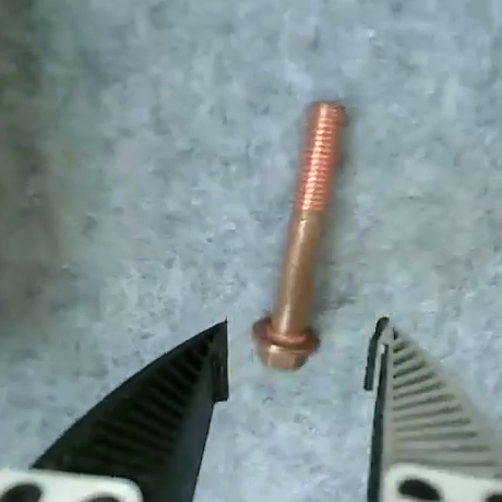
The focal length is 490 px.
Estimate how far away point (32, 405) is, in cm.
15.0
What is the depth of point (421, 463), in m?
0.079
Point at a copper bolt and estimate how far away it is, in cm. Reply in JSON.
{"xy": [299, 235], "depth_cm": 12.9}
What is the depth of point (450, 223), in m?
0.135
